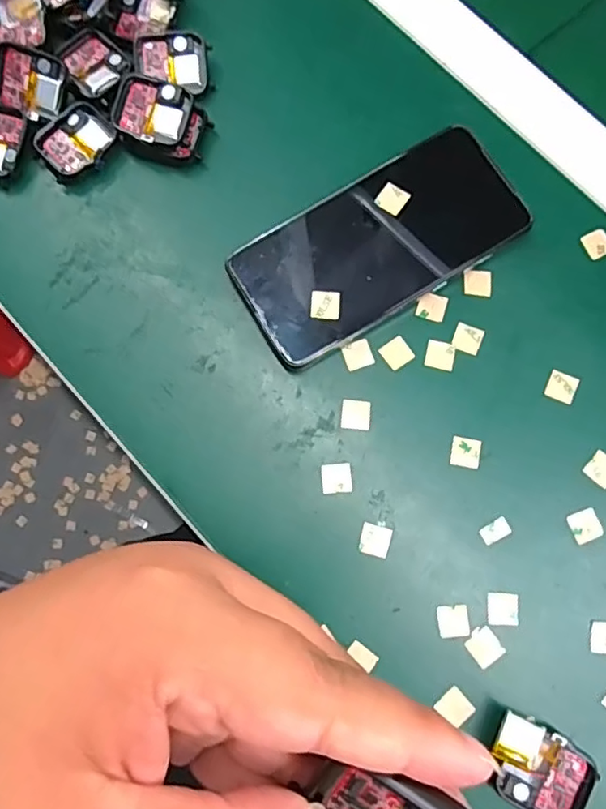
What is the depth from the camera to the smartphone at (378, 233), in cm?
33.2
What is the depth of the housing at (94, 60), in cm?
35.3
